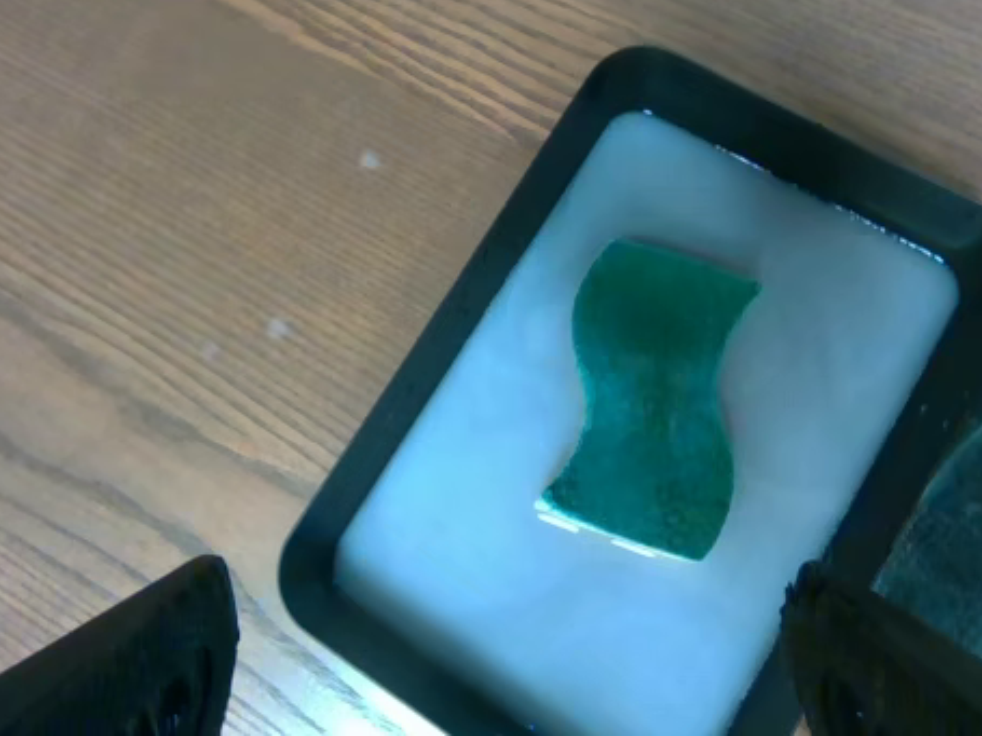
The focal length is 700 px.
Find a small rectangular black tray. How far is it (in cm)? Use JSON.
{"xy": [646, 78], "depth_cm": 29.7}
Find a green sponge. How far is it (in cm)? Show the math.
Position in the image: (642, 486)
Endpoints: (630, 539), (678, 252)
Apparent size = √((678 − 630)² + (539 − 252)²) = 291 px
Physical size ≈ 11.2 cm
Distance from the camera = focal length × physical size ÷ apparent size = 700 × 11.2 ÷ 291 = 26.9 cm
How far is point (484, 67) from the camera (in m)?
0.339
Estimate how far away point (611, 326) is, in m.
0.276
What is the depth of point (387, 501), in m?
0.296
